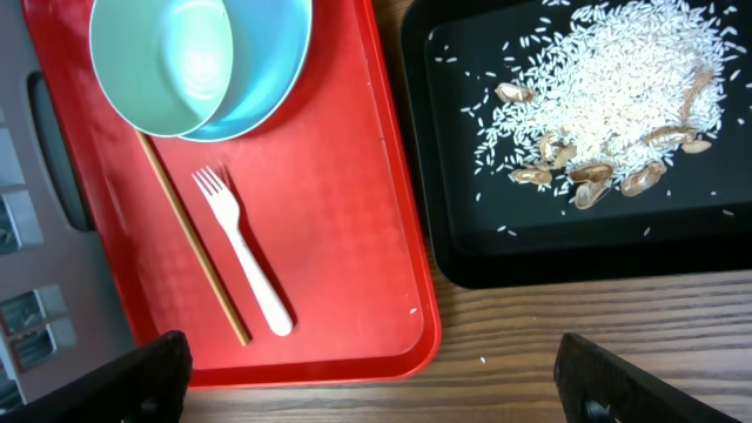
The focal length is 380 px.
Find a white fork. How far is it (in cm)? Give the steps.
Position in the image: (220, 199)
Opposite edges: (204, 168), (288, 333)
Size in pixels = √((288 - 204)² + (333 - 168)²) = 185 px
Actual size ≈ 16.1 cm
Depth = focal length × actual size / size in pixels = 380 × 16.1 / 185 = 33.1 cm
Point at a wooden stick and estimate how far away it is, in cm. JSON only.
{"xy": [200, 252], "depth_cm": 34.5}
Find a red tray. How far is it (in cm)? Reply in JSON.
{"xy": [317, 168], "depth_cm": 30.3}
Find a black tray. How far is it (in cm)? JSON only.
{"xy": [589, 244], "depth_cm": 26.2}
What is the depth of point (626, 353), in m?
0.273
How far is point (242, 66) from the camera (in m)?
0.271
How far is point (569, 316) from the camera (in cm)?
27.8
